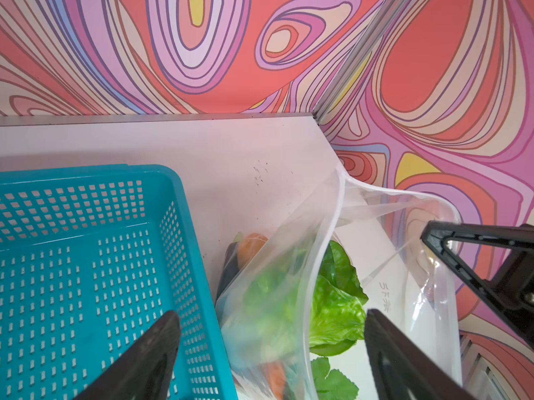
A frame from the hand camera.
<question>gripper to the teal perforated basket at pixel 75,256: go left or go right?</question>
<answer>Left.</answer>
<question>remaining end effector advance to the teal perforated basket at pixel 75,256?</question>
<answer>19.2 centimeters.</answer>
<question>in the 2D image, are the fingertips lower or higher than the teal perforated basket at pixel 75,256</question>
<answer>Lower.</answer>
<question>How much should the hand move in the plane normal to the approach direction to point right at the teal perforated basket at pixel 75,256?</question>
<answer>Left 27.8 centimeters / down 12.7 centimeters.</answer>
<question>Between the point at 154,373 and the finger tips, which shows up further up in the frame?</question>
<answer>The finger tips.</answer>
